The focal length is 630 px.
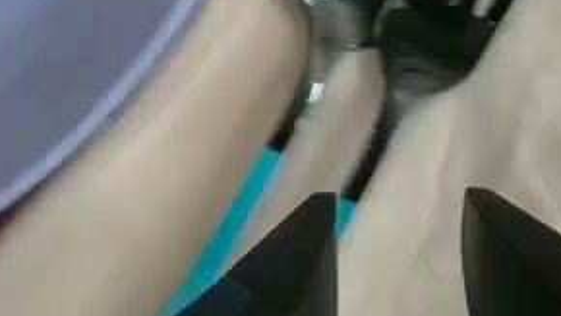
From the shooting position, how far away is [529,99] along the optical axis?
5.42 inches

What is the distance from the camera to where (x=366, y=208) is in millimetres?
138

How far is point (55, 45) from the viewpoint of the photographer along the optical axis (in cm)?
14.4

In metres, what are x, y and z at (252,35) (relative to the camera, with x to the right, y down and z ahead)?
(-0.006, -0.026, 0.135)

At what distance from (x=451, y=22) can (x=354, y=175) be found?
0.040 m

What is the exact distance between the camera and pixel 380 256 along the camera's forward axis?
0.452 ft

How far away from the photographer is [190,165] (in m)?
0.137

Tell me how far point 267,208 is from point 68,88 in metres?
0.050

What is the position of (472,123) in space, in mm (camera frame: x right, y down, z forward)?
(44, -8, 139)

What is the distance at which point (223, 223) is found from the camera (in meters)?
0.142

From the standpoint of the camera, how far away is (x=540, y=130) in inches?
5.39

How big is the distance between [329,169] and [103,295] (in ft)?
0.178

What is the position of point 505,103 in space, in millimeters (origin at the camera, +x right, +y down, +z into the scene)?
(51, -12, 138)

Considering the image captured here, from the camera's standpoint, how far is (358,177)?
0.139 metres

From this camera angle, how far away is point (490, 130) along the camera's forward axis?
5.46 inches

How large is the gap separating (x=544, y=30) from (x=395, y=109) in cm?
3.9

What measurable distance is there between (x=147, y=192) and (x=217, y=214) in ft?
0.053

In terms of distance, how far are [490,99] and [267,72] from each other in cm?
5.1
